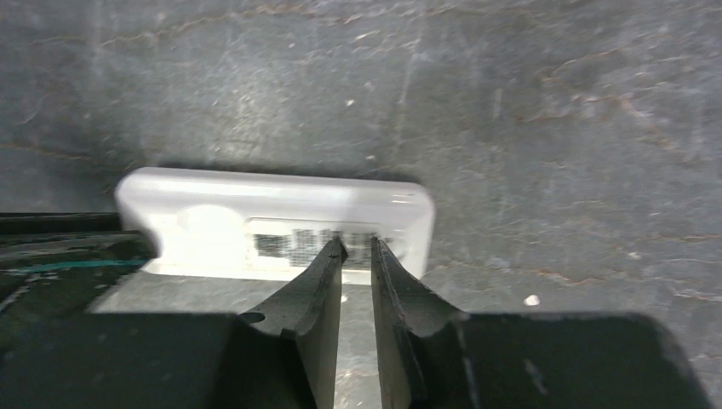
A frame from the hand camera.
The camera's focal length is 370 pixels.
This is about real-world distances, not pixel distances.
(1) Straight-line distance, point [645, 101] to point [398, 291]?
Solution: Roughly 0.156 metres.
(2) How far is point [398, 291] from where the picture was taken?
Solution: Estimated at 0.091 metres.
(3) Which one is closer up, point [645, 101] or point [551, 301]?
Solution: Point [645, 101] is the nearer one.
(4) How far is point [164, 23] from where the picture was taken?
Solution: Somewhere near 0.153 metres.
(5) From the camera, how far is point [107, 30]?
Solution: The camera is 0.153 metres from point [107, 30].
